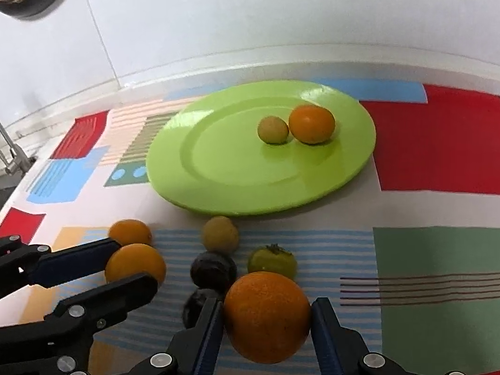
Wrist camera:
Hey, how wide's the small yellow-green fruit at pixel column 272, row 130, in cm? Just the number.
3.0
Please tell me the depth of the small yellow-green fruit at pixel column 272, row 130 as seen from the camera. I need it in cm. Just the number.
25.1
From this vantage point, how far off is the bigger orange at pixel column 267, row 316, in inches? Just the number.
4.0
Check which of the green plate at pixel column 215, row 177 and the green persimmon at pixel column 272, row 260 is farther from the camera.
green plate
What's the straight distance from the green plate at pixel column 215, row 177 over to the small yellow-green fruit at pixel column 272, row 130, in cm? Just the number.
6.7
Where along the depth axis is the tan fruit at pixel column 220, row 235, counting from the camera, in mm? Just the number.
185
